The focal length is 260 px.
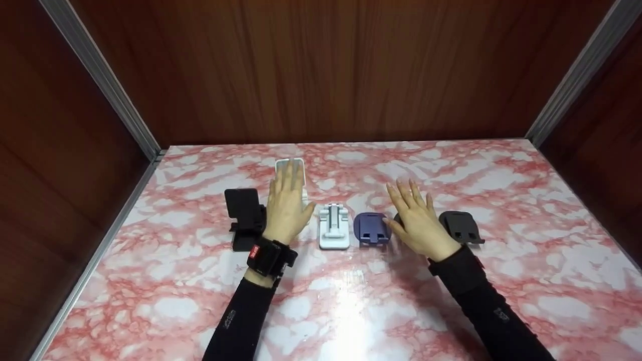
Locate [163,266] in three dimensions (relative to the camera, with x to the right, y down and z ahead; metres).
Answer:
(-0.323, 0.177, 0.561)

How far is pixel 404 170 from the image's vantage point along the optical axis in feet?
2.38

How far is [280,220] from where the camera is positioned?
44.9 centimetres

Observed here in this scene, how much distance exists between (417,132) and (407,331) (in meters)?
0.56

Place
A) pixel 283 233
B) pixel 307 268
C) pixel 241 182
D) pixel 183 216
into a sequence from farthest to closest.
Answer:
pixel 241 182 → pixel 183 216 → pixel 307 268 → pixel 283 233

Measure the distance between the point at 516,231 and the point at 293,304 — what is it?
1.665 ft

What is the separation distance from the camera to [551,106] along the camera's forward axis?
0.74 metres

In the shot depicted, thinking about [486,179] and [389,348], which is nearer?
[389,348]

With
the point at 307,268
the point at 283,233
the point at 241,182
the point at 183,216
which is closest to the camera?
the point at 283,233

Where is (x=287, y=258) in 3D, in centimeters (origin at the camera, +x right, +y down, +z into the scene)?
(-4.7, 12.4, 43.5)

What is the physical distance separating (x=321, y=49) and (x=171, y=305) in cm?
64.2

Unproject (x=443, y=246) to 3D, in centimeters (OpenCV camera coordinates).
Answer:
(19.9, 10.0, 41.2)

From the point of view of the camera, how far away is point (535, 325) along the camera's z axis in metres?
0.46

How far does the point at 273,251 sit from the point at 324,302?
6.66 inches

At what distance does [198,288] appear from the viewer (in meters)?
0.53

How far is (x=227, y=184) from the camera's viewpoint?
28.31 inches

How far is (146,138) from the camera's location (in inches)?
31.71

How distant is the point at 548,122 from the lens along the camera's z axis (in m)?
0.76

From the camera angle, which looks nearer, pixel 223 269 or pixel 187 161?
pixel 223 269

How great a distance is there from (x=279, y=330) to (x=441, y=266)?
0.30m

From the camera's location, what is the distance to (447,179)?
2.277 feet

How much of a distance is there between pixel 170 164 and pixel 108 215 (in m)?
0.21

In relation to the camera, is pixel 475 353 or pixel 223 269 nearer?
pixel 475 353
